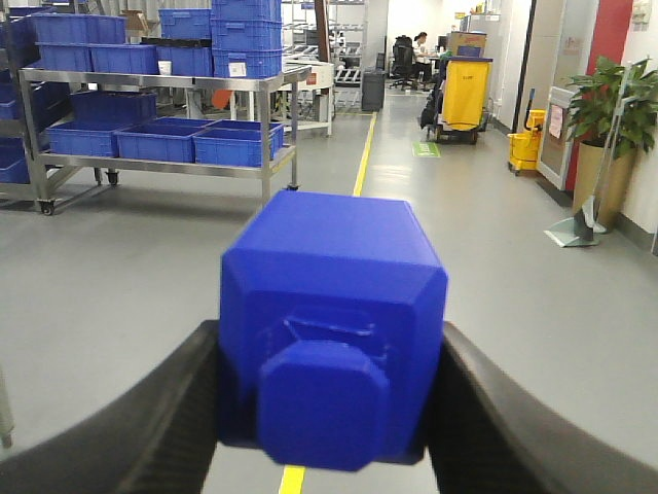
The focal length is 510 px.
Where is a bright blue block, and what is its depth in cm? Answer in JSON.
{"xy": [334, 309], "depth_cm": 10.0}
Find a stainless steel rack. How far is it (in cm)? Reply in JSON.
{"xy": [154, 74], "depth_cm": 294.4}
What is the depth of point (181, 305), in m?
2.220
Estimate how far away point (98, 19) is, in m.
2.996
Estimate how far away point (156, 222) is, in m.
3.132
